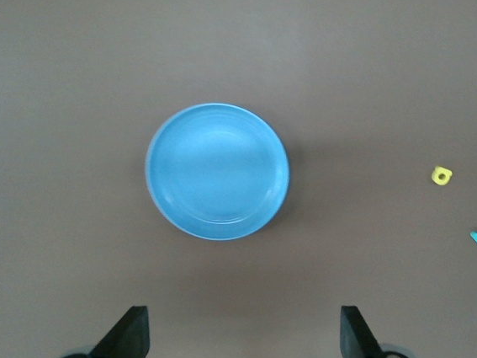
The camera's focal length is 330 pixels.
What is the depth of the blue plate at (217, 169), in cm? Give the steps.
True size ≈ 19.7 cm
Edge pixels: (145, 171), (288, 171)
Apparent size = 288 - 145 = 143 px
Distance from the camera = focal length * true size / apparent size = 330 * 19.7 / 143 = 45.5 cm
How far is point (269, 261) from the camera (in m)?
0.53
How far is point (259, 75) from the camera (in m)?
0.45
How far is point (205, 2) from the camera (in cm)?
41.8
